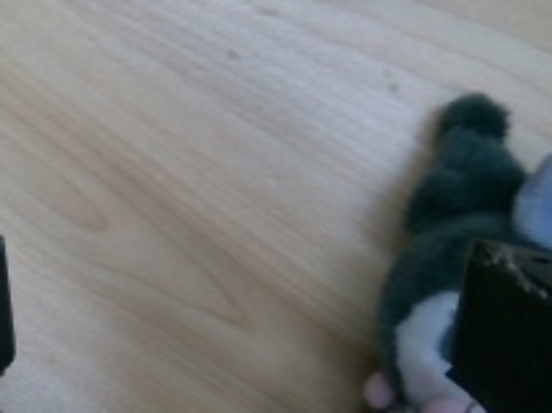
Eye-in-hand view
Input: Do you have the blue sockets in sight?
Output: nope
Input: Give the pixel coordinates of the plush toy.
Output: <428, 339>
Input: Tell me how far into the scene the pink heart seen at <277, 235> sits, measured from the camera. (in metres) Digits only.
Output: can't see any pink heart
